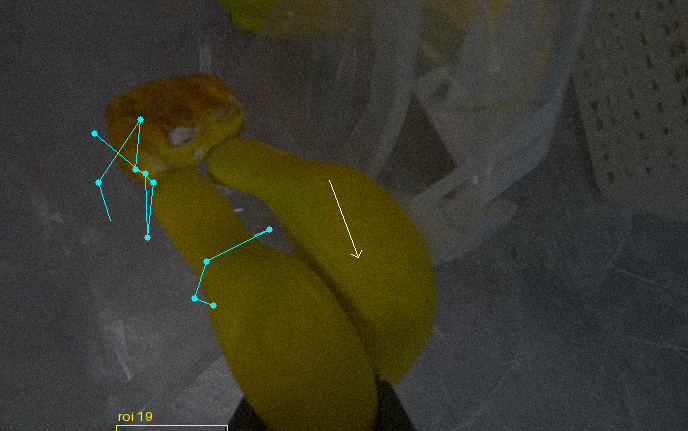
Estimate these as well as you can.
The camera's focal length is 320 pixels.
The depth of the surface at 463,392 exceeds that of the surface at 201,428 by 1.2 inches.
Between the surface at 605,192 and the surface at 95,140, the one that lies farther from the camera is the surface at 605,192.
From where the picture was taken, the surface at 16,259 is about 6.7 inches away.
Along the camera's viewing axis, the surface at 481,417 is 8.6 inches out.
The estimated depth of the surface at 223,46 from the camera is 7.6 inches.
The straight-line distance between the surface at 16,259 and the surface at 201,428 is 5.5 inches.
